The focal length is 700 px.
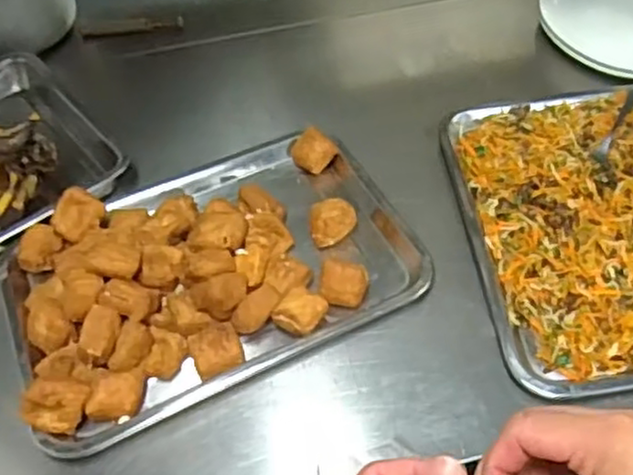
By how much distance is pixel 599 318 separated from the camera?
669mm

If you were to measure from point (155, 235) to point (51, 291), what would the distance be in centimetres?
12.1

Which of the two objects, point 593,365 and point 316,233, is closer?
point 593,365

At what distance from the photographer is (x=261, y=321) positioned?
28.34 inches

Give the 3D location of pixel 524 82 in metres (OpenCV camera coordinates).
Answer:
(0.319, -0.237, 1.055)

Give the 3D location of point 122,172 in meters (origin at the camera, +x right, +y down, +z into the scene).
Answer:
(-0.243, -0.082, 0.907)

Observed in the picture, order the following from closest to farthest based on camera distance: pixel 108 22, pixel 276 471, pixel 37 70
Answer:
pixel 276 471, pixel 37 70, pixel 108 22

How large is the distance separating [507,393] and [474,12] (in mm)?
676

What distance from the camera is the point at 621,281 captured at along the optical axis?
720 millimetres

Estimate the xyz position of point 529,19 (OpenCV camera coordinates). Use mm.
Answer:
(336, -345, 1088)

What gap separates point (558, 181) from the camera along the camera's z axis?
809 mm

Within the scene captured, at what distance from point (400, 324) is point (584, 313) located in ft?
0.61

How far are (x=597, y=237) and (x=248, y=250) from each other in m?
0.38

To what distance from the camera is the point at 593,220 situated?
2.523 feet

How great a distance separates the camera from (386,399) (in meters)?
0.68

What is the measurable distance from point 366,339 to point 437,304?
8.6 centimetres

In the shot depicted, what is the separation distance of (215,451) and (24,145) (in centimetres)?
40.5

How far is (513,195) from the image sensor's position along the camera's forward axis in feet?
2.68

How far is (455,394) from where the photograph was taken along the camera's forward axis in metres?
0.66

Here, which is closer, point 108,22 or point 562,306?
point 562,306

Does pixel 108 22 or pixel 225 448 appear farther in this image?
pixel 108 22

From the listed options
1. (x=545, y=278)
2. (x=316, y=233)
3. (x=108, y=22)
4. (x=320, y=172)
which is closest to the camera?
(x=545, y=278)

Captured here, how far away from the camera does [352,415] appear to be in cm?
67.4
